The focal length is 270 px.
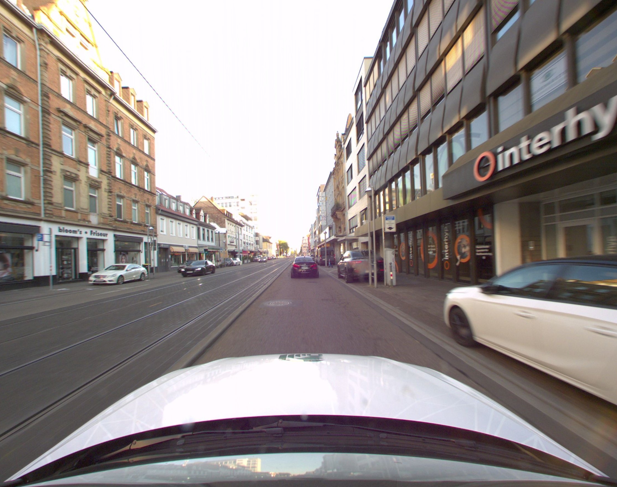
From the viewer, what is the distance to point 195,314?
6.79 meters

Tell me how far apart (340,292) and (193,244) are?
1410 inches

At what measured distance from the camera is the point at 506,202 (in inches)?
366

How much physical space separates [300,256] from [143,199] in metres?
20.1

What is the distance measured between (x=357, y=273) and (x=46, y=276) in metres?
19.3

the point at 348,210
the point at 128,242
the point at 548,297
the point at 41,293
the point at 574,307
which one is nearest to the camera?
the point at 574,307

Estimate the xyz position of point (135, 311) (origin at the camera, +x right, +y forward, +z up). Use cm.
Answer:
(-491, 729, -190)

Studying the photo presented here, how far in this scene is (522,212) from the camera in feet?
30.8

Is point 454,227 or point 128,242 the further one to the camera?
point 128,242

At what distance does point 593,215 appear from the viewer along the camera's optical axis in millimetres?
7821

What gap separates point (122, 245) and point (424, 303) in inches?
1154

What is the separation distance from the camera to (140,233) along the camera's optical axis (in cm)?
2668

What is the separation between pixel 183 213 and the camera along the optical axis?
40019 mm

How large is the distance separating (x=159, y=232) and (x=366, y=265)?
27230mm

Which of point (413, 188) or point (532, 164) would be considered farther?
point (413, 188)

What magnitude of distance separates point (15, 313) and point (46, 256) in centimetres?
1118

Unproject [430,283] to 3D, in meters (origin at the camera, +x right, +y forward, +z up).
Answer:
(5.65, 12.68, -1.84)

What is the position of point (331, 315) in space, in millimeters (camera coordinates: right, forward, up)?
(558, 6703, -1803)

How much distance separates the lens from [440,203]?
9968 millimetres

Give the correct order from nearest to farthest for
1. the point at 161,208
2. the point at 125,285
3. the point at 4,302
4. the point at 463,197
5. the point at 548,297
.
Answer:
the point at 548,297
the point at 463,197
the point at 4,302
the point at 125,285
the point at 161,208

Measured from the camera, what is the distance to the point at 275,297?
32.0ft

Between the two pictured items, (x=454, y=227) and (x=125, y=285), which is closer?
(x=454, y=227)

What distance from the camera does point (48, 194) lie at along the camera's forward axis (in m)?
16.7
